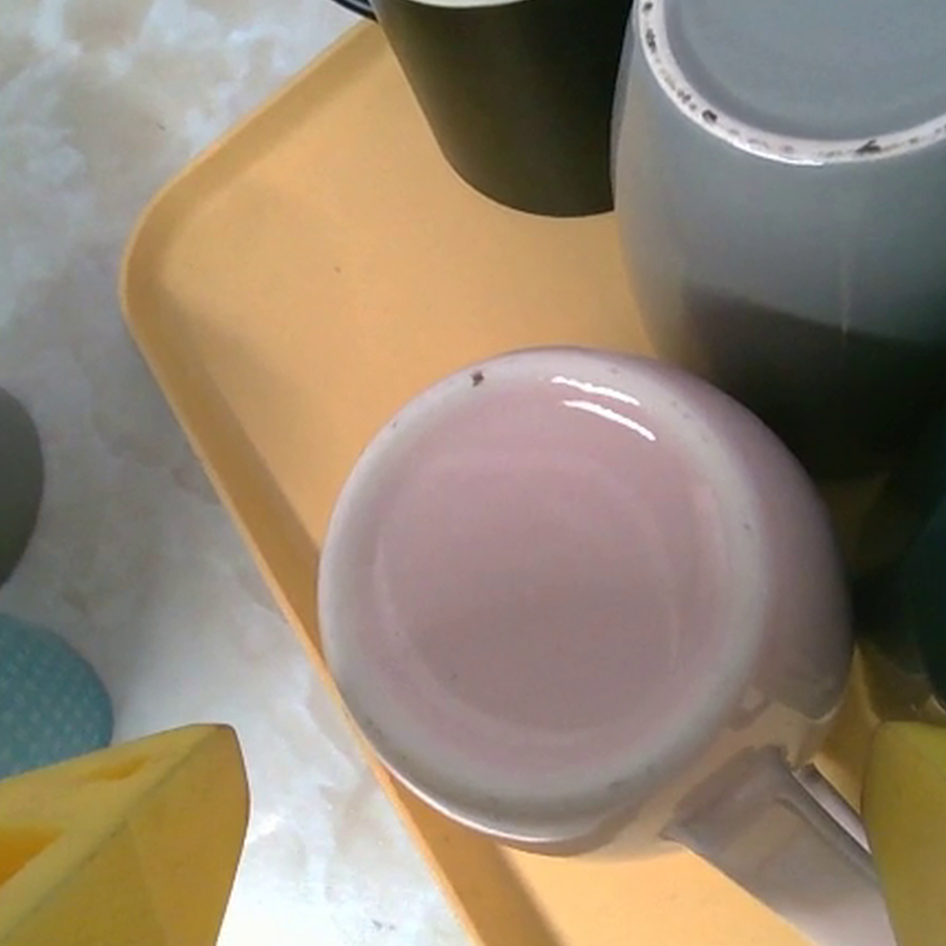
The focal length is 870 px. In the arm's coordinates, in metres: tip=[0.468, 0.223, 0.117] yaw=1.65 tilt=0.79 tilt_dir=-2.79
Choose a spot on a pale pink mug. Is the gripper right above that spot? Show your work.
Pale pink mug: at (564, 588)
Where the gripper would land: (558, 767)
Offset right in the picture ~ 0.002 m
Offset up in the picture ~ 0.019 m
Picture right, in the arm's axes = (cos(yaw), sin(yaw)) = (cos(1.65), sin(1.65)) = (-0.079, 0.997)
Picture up, in the arm's axes = (-sin(yaw), cos(yaw)) = (-0.997, -0.079)
Move = offset right * picture right + offset up * picture up = 0.002 * (-0.079, 0.997) + 0.019 * (-0.997, -0.079) = (-0.019, 0.000) m
New position = tip + move = (0.468, 0.223) + (-0.019, 0.000) = (0.449, 0.223) m
Length of the move = sqrt((-0.019)**2 + 0.000**2) = 0.019 m
Lined up (within 0.02 m)? 0.019 < 0.02, so yes
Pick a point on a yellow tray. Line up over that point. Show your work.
Yellow tray: at (269, 300)
Where the gripper would land: (558, 767)
Offset right in the picture ~ -0.108 m
Offset up in the picture ~ 0.117 m
Picture right, in the arm's axes = (cos(yaw), sin(yaw)) = (cos(1.65), sin(1.65)) = (-0.079, 0.997)
Picture up, in the arm's axes = (-sin(yaw), cos(yaw)) = (-0.997, -0.079)
Move = offset right * picture right + offset up * picture up = -0.108 * (-0.079, 0.997) + 0.117 * (-0.997, -0.079) = (-0.108, -0.117) m
New position = tip + move = (0.468, 0.223) + (-0.108, -0.117) = (0.360, 0.106) m
Length of the move = sqrt((-0.108)**2 + (-0.117)**2) = 0.159 m
Lined up to begin with (within 0.02 m)? 0.159 >= 0.02, so no
